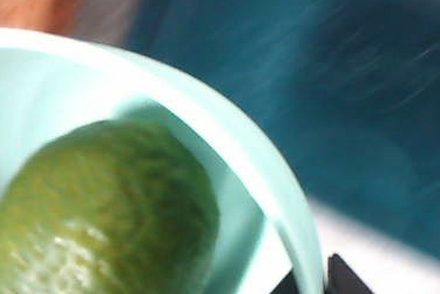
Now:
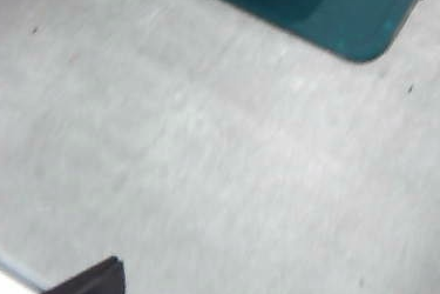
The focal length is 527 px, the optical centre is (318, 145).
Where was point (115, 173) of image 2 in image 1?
out of view
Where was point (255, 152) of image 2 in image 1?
out of view
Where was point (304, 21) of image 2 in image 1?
[427, 241]
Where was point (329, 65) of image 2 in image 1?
out of view
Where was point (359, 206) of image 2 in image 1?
out of view
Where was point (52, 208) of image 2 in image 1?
out of view
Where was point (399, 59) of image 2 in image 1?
out of view
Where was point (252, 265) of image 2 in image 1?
out of view
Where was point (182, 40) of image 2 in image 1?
hidden
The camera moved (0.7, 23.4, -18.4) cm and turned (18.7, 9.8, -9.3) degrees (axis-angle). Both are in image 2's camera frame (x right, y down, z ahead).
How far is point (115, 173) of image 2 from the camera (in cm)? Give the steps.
Same point in image 1: out of view, so can't triangulate
Estimated depth: about 38.2 cm
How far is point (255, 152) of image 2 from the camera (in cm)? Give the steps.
Same point in image 1: out of view, so can't triangulate
Estimated depth: about 38.8 cm
